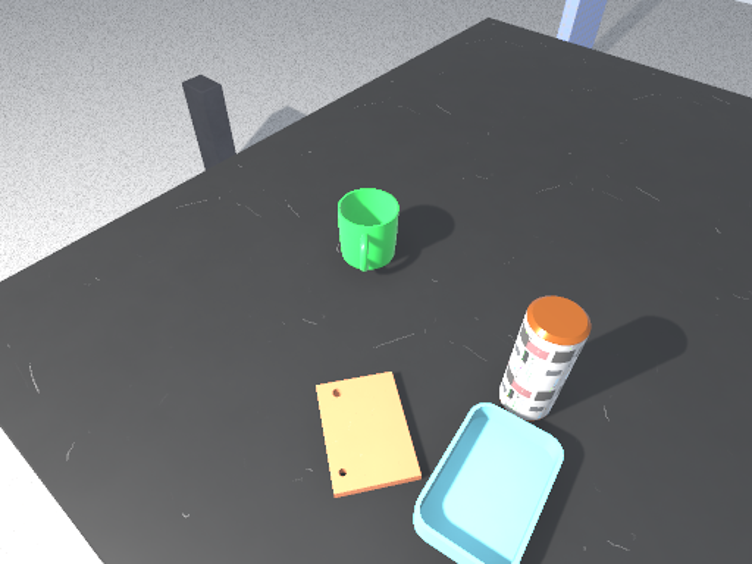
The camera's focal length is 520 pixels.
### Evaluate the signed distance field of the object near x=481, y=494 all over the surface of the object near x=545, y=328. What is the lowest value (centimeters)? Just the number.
1.2

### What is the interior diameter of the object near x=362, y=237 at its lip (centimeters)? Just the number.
6.9

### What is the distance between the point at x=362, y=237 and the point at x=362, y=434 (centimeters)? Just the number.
22.4

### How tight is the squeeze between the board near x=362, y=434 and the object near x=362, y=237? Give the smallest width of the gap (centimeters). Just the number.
13.3

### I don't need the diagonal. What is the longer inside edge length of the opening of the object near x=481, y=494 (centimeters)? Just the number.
12.9

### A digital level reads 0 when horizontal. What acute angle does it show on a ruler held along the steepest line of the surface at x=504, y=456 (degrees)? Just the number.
0

